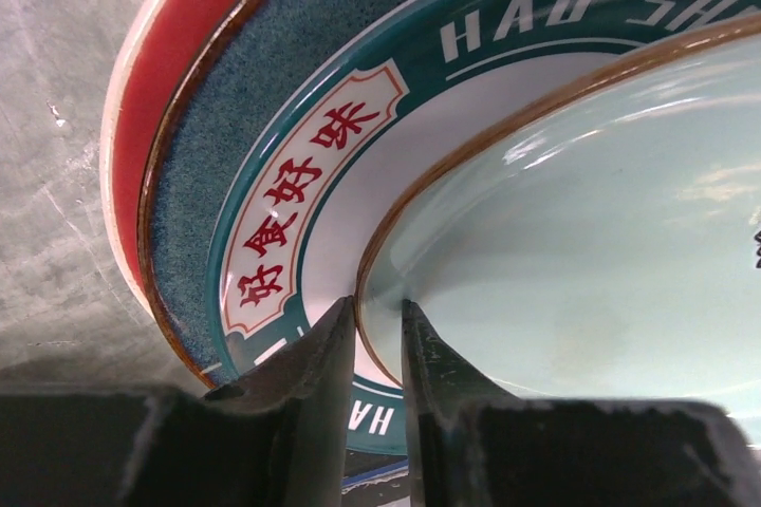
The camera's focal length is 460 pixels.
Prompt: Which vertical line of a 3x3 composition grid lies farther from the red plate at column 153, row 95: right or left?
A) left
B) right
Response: B) right

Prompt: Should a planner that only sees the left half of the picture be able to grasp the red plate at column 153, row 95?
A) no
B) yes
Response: B) yes

